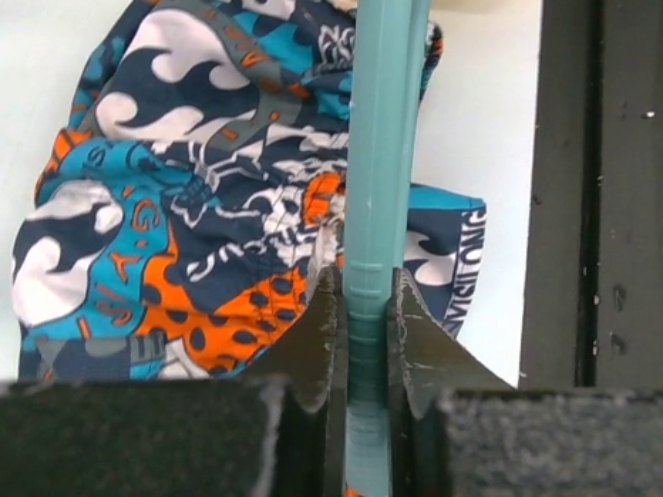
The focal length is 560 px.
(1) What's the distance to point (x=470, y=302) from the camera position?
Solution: 0.318 m, roughly.
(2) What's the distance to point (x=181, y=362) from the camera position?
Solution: 0.309 m, roughly.
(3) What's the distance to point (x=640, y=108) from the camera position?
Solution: 0.348 m, roughly.
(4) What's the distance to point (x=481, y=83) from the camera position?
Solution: 0.377 m, roughly.
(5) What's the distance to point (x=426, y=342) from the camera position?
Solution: 0.095 m, roughly.
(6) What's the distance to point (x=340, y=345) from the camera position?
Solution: 0.096 m, roughly.
